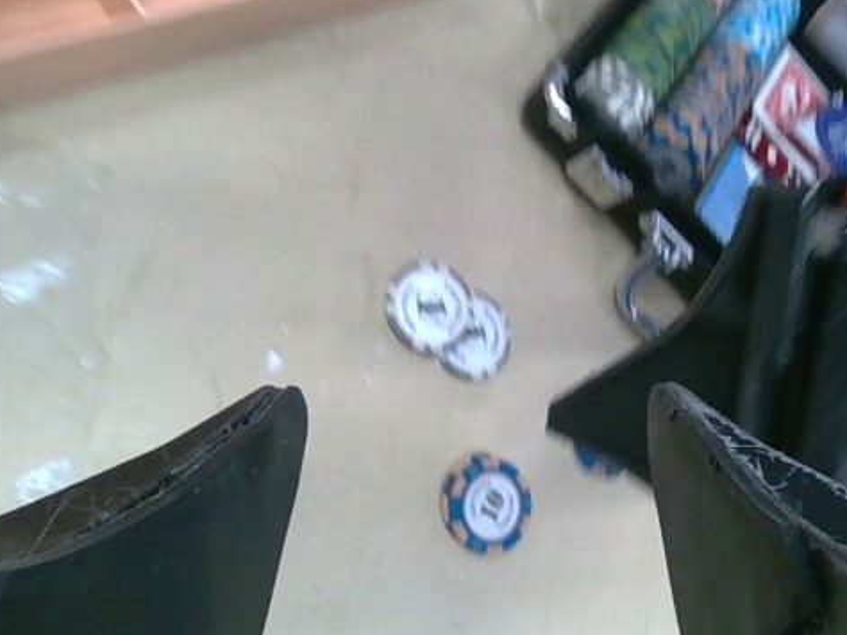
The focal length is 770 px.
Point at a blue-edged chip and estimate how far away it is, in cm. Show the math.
Position in the image: (483, 492)
Endpoints: (464, 548), (504, 460)
Size in pixels = √((504 − 464)² + (548 − 460)²) = 97 px
Actual size ≈ 4.0 cm
Distance from the camera = focal length × actual size ÷ size in pixels = 770 × 4.0 ÷ 97 = 31.8 cm
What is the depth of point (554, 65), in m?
0.376
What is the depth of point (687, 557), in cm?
11.6
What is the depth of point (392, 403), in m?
0.319
